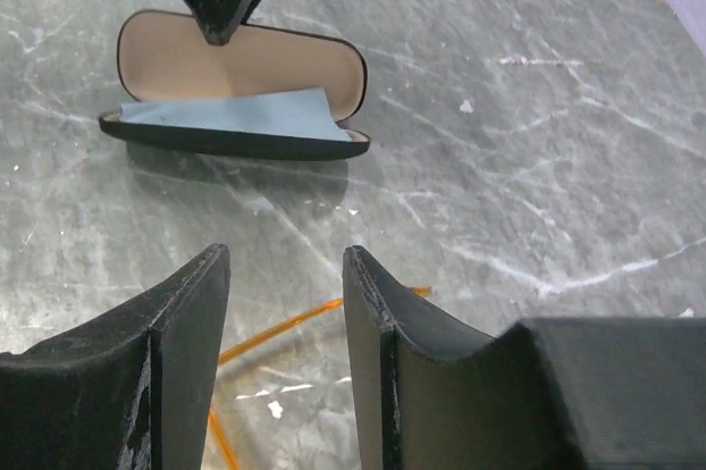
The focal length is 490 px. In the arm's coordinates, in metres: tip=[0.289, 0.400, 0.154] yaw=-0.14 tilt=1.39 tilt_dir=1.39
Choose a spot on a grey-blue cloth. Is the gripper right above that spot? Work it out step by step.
Grey-blue cloth: pixel (287, 112)
Where the gripper would land: (252, 353)
Gap right in the image ≈ 0.015 m
Gap up in the image ≈ 0.153 m
Image right, in the arm's axes = (cos(yaw), sin(yaw)) = (cos(-0.14), sin(-0.14)) = (0.990, -0.140)
Image up, in the arm's axes = (-sin(yaw), cos(yaw)) = (0.140, 0.990)
Move = gap right × image right + gap up × image up = 0.015 × (0.990, -0.140) + 0.153 × (0.140, 0.990) = (0.036, 0.149) m
Goal = tip + move = (0.289, 0.400) + (0.036, 0.149) = (0.325, 0.549) m
Distance to move = √(0.036² + 0.149²) = 0.153 m
Lined up (within 0.02 m)? 0.153 ≥ 0.02, so no
